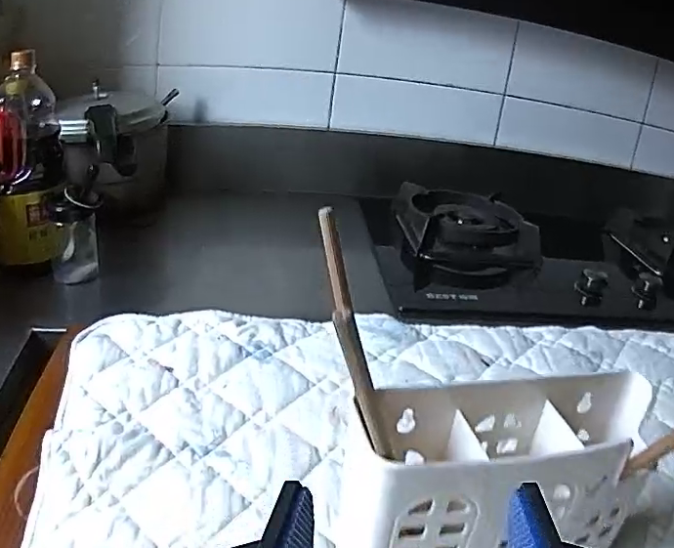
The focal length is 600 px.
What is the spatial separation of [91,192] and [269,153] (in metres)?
0.431

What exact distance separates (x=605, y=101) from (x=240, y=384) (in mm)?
981

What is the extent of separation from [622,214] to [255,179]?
2.300ft

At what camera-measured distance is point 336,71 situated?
3.511ft

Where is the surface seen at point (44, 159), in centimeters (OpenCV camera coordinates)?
(-38.5, -15.7, 71.8)

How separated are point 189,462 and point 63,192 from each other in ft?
1.472

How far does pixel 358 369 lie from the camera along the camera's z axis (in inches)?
11.74

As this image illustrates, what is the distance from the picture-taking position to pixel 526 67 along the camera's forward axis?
1089 millimetres

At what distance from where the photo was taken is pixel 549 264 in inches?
37.60

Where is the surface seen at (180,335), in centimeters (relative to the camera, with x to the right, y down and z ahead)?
(-16.1, 6.0, 60.2)

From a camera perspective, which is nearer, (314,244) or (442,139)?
(314,244)

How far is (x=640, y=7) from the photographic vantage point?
96.9cm

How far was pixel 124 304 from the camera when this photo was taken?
0.701 m

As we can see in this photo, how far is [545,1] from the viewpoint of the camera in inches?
38.07

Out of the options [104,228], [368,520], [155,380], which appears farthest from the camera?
[104,228]

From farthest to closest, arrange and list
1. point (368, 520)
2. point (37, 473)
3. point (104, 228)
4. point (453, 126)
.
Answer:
point (453, 126), point (104, 228), point (37, 473), point (368, 520)

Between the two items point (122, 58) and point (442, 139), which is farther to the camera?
point (442, 139)

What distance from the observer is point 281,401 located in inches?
20.60

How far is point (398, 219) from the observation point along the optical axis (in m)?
1.023

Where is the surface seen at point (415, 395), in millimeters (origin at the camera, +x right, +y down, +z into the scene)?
(42, 65, 320)

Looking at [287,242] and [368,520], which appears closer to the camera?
[368,520]

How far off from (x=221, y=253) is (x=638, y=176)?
2.925ft

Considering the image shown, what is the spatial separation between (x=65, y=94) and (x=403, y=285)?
73.6 cm
